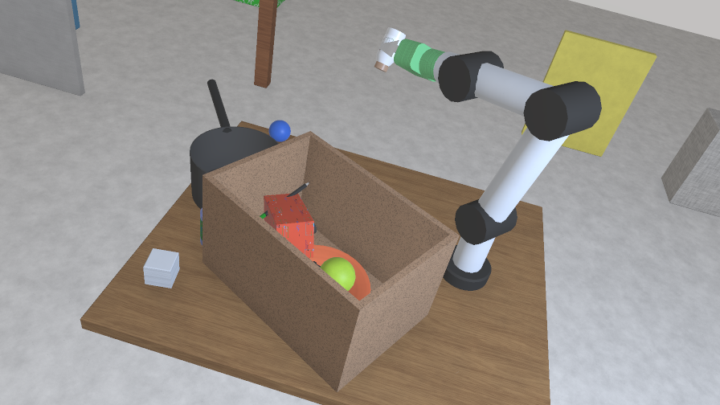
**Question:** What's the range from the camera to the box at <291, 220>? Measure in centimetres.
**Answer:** I'd estimate 98.8 cm.

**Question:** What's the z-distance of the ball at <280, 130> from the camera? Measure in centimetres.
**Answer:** 143.8 cm or so.

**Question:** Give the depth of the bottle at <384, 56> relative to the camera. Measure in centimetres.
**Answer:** That's 121.5 cm.

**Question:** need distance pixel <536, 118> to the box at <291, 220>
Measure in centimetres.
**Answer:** Somewhere around 44.7 cm.

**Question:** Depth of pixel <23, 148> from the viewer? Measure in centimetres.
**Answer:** Pixel <23, 148> sits about 222.1 cm away.

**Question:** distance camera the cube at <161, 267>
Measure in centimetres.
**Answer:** The depth is 102.3 cm.

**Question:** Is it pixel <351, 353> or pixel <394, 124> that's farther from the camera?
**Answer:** Pixel <394, 124> is further away.

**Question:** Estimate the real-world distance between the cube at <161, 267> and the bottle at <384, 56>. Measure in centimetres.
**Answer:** Looks like 63.1 cm.

